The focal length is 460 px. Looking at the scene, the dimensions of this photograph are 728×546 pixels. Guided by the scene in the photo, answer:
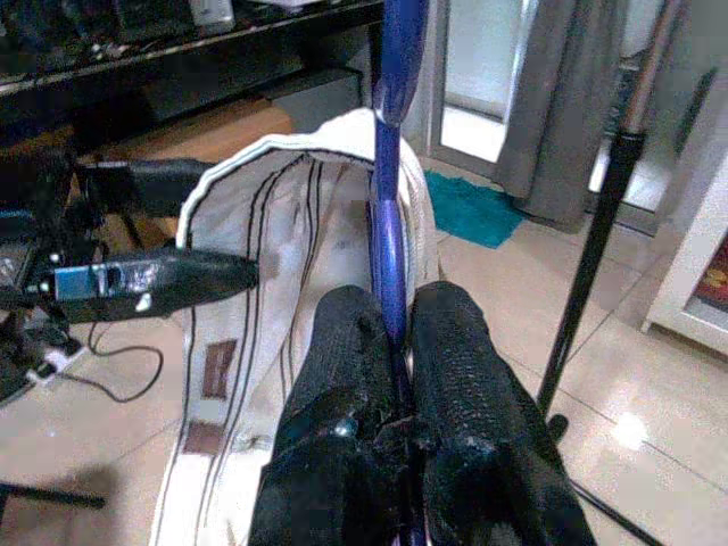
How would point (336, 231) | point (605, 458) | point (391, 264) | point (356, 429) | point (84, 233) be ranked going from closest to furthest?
1. point (356, 429)
2. point (391, 264)
3. point (336, 231)
4. point (84, 233)
5. point (605, 458)

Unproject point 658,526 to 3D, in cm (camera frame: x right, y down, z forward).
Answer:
(51.5, 45.6, 81.2)

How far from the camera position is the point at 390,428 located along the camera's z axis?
0.063 m

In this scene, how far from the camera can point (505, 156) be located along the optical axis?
4.437ft

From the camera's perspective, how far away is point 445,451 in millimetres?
57

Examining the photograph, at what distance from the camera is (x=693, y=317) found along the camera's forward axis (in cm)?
100.2

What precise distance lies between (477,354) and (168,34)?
1.270 meters

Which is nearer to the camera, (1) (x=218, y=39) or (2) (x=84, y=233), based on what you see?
(2) (x=84, y=233)

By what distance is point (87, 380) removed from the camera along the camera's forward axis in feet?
3.811

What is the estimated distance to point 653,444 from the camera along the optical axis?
0.913m

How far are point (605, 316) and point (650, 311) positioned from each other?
11.0 centimetres

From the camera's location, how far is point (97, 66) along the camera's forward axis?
37.46 inches

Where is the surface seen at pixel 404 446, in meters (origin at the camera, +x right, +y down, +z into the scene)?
(0.005, 0.024, 0.063)

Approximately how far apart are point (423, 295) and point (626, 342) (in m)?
1.177

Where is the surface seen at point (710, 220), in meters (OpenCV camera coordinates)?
(0.672, -0.094, 0.896)

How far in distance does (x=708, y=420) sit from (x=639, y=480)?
8.46 inches

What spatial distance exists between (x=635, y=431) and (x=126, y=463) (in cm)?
105.8

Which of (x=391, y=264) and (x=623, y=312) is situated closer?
(x=391, y=264)

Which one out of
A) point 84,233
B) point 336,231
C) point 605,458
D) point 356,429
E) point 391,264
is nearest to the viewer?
point 356,429

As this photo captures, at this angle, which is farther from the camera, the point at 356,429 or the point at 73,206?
the point at 73,206

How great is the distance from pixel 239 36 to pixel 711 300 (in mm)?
1268

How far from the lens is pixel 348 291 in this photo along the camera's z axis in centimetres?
8.8

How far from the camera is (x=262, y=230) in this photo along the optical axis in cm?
16.3
